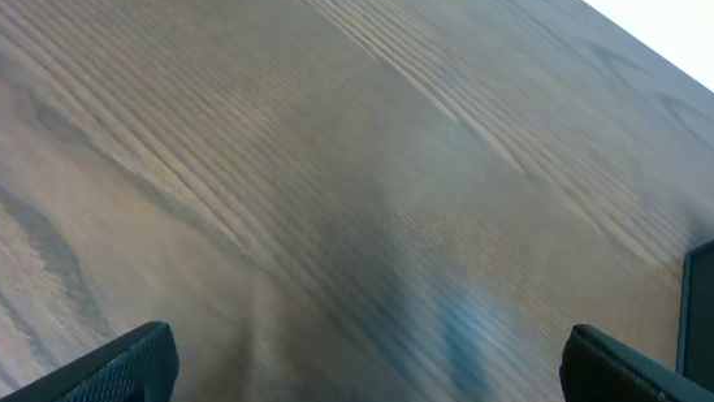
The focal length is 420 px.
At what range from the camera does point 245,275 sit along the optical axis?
0.20m

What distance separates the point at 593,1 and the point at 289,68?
1.503 ft

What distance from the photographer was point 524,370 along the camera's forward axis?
0.22 meters

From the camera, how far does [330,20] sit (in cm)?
33.0

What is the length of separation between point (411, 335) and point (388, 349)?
0.01 meters

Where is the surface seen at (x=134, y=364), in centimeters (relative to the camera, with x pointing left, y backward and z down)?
(4.2, -8.1, 3.1)

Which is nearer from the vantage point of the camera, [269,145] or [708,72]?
[269,145]

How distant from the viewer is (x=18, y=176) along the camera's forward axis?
0.19 meters

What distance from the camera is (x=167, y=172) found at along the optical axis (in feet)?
0.72

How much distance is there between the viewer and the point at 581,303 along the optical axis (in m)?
0.26

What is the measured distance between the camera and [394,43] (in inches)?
13.36

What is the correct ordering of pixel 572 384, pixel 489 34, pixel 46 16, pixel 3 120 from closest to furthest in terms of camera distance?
pixel 572 384 < pixel 3 120 < pixel 46 16 < pixel 489 34

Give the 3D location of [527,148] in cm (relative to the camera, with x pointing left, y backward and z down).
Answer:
(-13.1, -32.1, -4.0)

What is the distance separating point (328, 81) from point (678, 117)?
38.4 cm

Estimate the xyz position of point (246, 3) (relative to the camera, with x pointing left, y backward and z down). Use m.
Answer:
(0.081, -0.309, -0.145)

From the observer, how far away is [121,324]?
0.578 feet

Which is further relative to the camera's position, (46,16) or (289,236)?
(46,16)

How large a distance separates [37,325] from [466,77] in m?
0.32

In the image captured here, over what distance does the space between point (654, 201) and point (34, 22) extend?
45.1 cm

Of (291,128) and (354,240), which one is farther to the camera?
(291,128)

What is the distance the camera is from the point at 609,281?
0.904 feet

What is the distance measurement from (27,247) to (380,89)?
22.4 cm

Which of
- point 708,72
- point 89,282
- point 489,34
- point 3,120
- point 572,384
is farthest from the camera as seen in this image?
point 708,72
